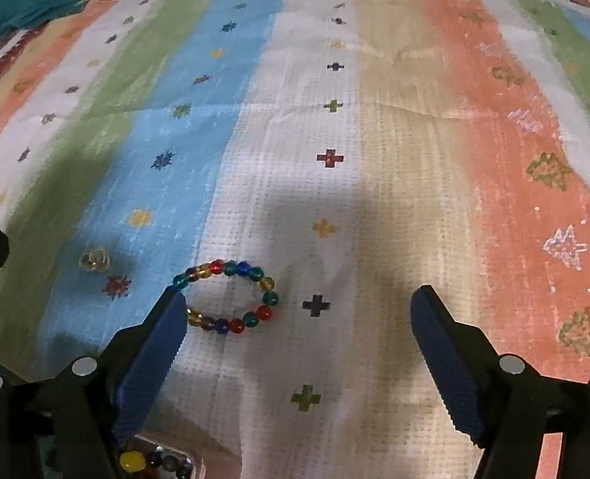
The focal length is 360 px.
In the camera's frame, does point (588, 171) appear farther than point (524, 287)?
Yes

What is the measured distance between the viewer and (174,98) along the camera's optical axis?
33.3cm

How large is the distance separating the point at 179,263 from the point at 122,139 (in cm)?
15.7

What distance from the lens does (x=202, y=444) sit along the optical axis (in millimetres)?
180

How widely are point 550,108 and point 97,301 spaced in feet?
1.48

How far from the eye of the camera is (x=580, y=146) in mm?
264

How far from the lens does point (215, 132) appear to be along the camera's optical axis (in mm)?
298

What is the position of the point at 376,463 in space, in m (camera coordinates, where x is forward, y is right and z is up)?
(0.163, 0.042, -0.122)

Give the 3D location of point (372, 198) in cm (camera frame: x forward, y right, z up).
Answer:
(25.1, 5.5, 2.9)

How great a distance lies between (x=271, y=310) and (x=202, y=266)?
5.6 cm

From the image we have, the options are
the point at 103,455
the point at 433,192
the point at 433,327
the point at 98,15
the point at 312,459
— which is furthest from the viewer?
the point at 98,15

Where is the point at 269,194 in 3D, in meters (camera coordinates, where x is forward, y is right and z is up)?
(0.260, -0.018, 0.033)

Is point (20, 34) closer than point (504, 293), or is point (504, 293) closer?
point (504, 293)

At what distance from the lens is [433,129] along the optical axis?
0.909 ft

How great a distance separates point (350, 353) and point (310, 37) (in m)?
0.34

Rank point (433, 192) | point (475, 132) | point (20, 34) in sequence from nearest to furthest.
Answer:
point (433, 192), point (475, 132), point (20, 34)

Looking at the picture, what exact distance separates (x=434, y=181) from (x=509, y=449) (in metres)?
0.23

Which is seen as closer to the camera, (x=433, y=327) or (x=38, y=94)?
(x=433, y=327)

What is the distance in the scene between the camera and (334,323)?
8.25 inches

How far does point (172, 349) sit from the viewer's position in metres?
0.10

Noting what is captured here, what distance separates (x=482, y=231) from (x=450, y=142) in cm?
8.5

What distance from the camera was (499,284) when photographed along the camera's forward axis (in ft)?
0.69

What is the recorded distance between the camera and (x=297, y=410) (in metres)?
0.18
